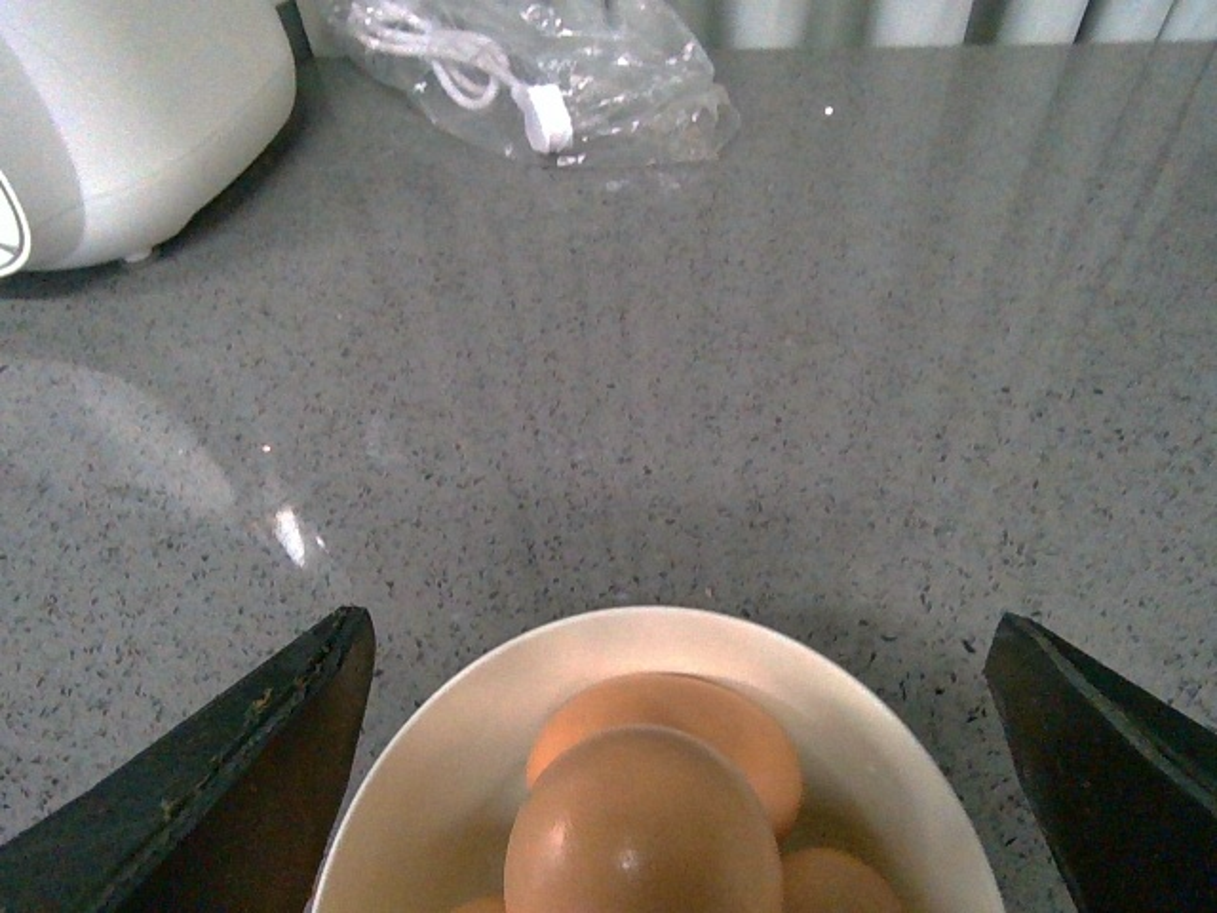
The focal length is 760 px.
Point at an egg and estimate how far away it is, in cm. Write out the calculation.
Location: (639, 822)
Edges: (516, 819), (767, 819)
Apparent size = 767 - 516 = 251 px
Real size ≈ 4.3 cm
Depth = focal length * real size / apparent size = 760 * 4.3 / 251 = 13.0 cm
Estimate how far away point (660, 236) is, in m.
0.34
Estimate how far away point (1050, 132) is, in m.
0.38
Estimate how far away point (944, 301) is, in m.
0.30
